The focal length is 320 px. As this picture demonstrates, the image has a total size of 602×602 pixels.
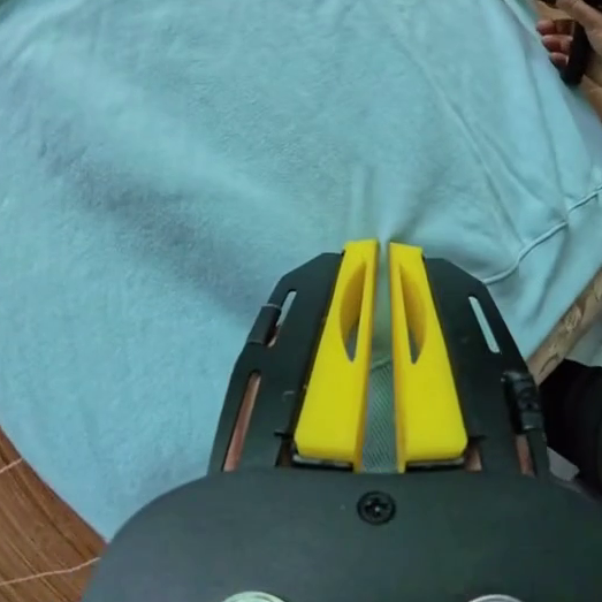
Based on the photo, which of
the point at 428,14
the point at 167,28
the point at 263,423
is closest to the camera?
the point at 263,423

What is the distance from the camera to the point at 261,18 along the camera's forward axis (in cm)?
14.8

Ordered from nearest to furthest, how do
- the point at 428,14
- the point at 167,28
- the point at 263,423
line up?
the point at 263,423
the point at 167,28
the point at 428,14

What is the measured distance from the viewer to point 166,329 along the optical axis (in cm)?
14.3

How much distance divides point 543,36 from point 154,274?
1.383 ft

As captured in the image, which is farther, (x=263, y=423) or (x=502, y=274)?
(x=502, y=274)

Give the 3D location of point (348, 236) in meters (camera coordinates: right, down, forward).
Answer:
(0.023, -0.032, 0.161)

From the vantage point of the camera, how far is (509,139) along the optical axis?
189mm

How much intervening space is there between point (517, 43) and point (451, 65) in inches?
4.68

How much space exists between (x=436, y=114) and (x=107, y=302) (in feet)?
0.70

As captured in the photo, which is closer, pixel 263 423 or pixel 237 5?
pixel 263 423

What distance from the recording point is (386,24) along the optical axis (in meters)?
0.17

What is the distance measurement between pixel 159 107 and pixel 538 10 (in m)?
0.44

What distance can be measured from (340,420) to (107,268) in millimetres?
124

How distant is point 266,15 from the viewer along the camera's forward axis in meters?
0.15

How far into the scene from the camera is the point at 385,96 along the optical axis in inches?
6.54

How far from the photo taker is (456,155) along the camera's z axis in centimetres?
17.5

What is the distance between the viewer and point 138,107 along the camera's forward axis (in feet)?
0.45

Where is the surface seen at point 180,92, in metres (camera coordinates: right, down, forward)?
(-0.067, -0.102, 0.142)

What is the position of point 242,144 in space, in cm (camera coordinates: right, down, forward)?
(-3.1, -7.5, 14.8)

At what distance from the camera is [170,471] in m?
0.14

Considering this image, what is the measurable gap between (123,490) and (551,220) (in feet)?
1.03

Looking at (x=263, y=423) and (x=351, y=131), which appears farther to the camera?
(x=351, y=131)
